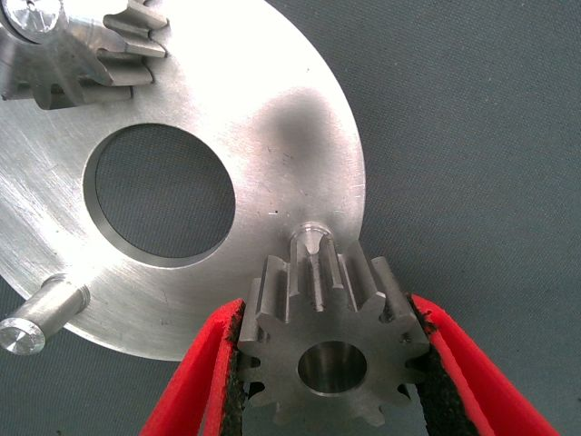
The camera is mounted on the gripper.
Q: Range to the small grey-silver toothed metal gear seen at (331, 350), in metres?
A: About 0.083 m.
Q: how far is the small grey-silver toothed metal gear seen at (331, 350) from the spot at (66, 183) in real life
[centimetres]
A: Looks like 9.6 cm.
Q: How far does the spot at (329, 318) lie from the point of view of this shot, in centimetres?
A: Around 7.3 cm.
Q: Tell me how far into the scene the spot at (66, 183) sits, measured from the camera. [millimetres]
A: It's roughly 110 mm from the lens.
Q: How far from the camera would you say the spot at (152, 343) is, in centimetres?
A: It's roughly 13.5 cm from the lens.
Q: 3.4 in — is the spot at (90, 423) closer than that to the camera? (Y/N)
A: N
